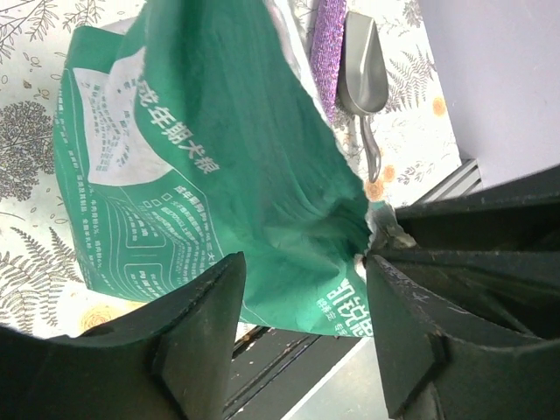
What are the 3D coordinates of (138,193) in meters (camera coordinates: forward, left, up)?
(0.169, 0.061, 0.007)

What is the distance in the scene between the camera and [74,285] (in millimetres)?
379

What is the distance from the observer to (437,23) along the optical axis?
25.17 inches

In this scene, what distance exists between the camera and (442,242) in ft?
0.512

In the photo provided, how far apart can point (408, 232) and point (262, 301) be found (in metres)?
0.073

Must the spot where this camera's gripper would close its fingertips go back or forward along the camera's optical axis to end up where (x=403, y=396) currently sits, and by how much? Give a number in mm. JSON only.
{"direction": "back", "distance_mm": 56}

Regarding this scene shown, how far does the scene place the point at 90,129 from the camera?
0.179 m

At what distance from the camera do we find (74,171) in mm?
204

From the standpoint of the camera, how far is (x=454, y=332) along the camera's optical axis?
71 mm

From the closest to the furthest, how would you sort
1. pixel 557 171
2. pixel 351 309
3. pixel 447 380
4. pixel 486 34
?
pixel 447 380
pixel 557 171
pixel 351 309
pixel 486 34

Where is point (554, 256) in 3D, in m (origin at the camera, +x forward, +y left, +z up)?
(0.109, -0.085, -0.014)

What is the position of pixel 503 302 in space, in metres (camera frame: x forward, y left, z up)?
(0.124, -0.078, -0.032)

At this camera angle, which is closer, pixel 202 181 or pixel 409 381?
pixel 409 381

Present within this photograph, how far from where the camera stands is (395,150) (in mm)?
602

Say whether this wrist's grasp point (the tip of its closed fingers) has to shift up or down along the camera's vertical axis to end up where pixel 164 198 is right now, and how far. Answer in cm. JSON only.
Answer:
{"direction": "up", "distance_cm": 2.5}

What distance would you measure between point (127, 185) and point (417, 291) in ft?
0.429

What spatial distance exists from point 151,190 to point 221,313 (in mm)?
74

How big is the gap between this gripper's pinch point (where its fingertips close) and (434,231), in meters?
0.056

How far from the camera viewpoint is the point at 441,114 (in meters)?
0.661

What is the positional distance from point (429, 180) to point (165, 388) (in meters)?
0.650

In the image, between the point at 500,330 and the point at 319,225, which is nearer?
the point at 500,330

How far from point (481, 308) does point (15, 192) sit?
0.384 m

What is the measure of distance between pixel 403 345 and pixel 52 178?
371mm

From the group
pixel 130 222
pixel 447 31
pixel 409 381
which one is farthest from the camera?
pixel 447 31

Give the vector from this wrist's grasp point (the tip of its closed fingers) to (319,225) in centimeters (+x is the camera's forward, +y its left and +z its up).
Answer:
(-0.3, -0.6, 1.4)

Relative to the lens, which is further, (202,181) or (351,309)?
(351,309)

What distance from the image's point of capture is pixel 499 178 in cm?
69.9
